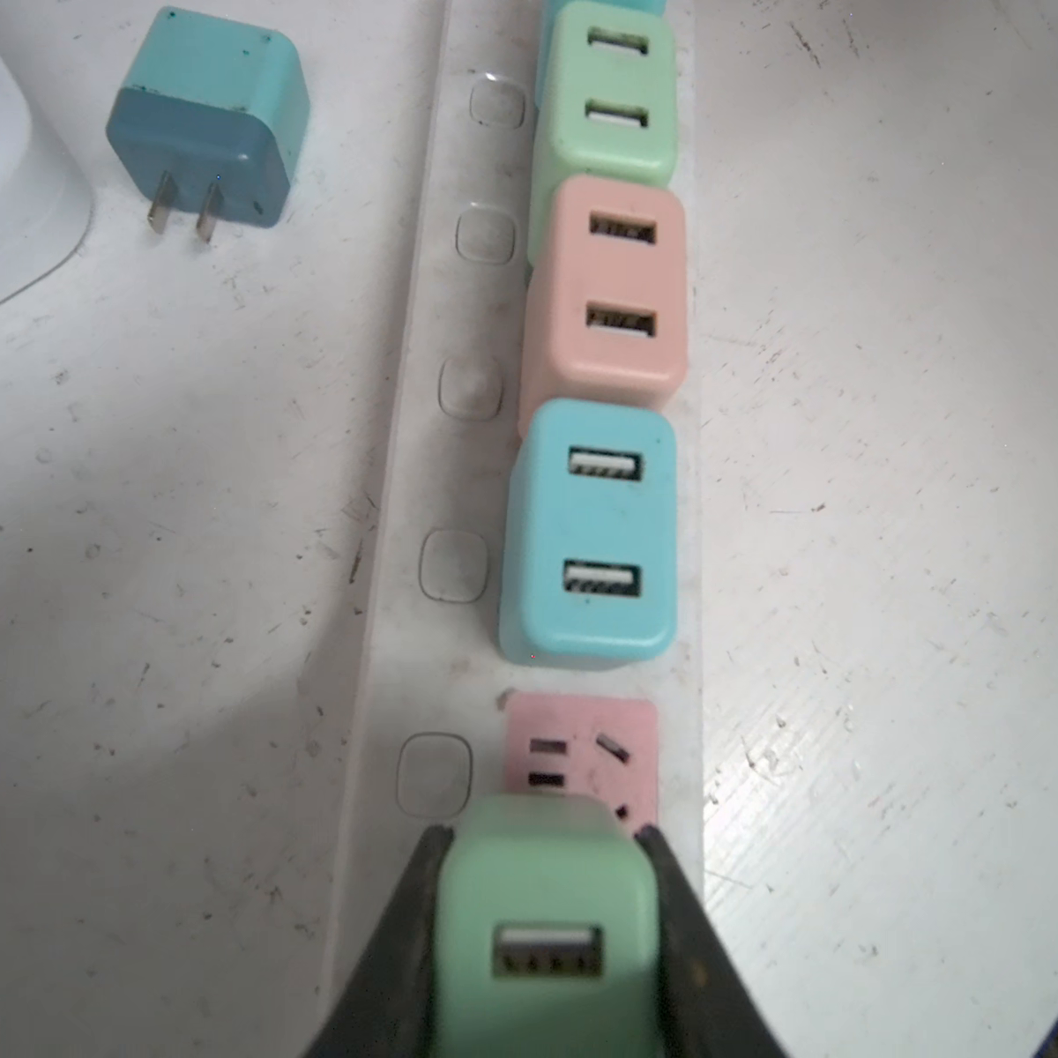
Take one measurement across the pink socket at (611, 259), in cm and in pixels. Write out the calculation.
Physical size ≈ 3.9 cm
Endpoints: (601, 401), (617, 182)
Apparent size = √((617 − 601)² + (401 − 182)²) = 220 px
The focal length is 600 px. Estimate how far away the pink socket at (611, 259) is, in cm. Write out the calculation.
Depth = focal length × physical size ÷ apparent size = 600 × 3.9 ÷ 220 = 10.6 cm
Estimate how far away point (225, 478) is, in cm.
16.4
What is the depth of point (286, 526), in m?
0.16
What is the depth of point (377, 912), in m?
0.11
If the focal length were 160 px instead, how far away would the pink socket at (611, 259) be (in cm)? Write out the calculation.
Depth = focal length × physical size ÷ apparent size = 160 × 3.9 ÷ 220 = 2.8 cm
